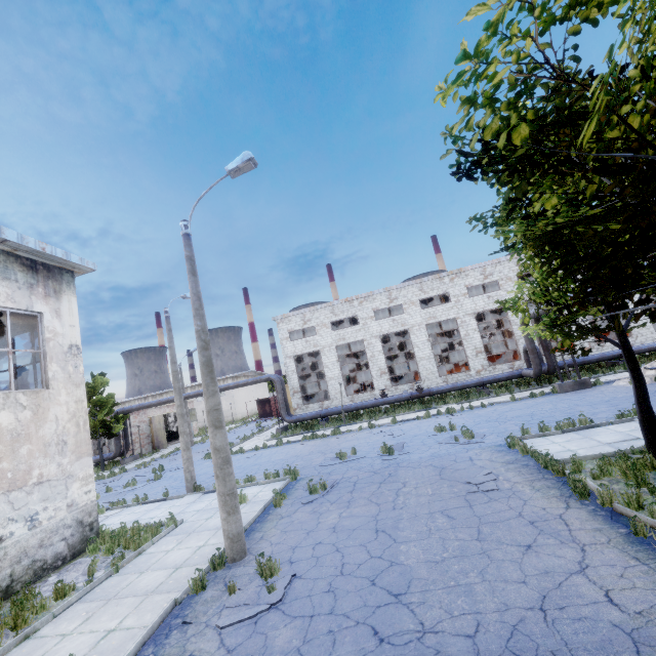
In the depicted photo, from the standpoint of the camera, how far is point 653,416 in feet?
25.5

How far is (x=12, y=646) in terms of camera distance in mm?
6348

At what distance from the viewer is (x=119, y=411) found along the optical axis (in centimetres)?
3198

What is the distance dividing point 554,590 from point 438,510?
3.44 m

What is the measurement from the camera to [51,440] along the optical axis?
413 inches

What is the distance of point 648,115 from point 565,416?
14373 millimetres

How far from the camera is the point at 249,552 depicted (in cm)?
815

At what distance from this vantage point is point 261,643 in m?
5.10

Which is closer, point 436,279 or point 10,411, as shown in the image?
point 10,411

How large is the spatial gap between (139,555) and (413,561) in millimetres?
8033

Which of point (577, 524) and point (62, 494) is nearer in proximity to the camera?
point (577, 524)

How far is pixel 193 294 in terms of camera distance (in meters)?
8.95

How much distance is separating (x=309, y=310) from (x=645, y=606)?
30551 mm

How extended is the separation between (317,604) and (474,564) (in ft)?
9.40

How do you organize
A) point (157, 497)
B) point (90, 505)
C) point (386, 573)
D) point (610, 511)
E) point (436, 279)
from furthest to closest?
point (436, 279), point (157, 497), point (90, 505), point (610, 511), point (386, 573)

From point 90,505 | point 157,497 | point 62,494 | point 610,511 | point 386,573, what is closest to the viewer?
point 386,573

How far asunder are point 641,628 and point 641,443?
779 cm

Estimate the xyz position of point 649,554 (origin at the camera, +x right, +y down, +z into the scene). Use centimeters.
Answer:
(509, 358, 519)

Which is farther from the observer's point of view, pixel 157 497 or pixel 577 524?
pixel 157 497

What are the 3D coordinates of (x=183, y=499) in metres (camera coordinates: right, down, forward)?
(-6.25, 7.45, 14.24)

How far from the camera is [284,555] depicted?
7672 millimetres

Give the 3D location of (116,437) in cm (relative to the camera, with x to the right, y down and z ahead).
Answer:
(-2052, 1058, 3180)

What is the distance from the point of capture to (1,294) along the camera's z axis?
397 inches
